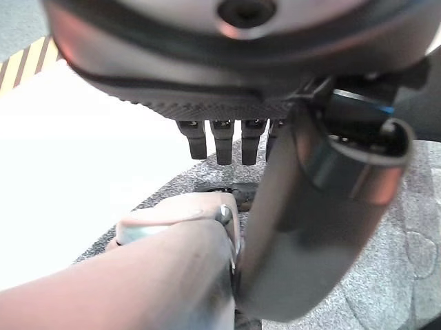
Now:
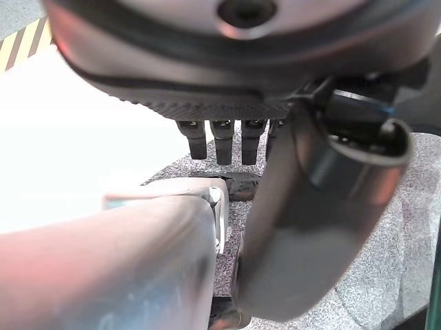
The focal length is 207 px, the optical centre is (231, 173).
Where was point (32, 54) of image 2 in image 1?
[38, 71]
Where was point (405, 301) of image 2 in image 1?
[418, 310]
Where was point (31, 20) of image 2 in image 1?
[36, 38]
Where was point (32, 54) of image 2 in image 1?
[39, 71]
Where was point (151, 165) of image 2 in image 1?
[158, 177]
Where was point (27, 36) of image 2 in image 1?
[32, 53]
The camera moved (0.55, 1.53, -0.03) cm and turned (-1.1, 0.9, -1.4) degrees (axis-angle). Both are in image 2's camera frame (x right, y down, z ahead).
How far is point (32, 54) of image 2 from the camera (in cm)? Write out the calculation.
Same point in image 1: (39, 71)
Lens distortion: too large to triangulate
Estimated depth ~ 45.6 cm
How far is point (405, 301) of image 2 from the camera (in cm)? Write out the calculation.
Same point in image 1: (418, 310)
Lens distortion: small
Without the rotation = (418, 310) rotated by (1.1, -0.9, 1.4) degrees = (407, 307)
Disparity in y = 307 - 301 = 6 px, too small to triangulate
Estimated depth ~ 49.7 cm
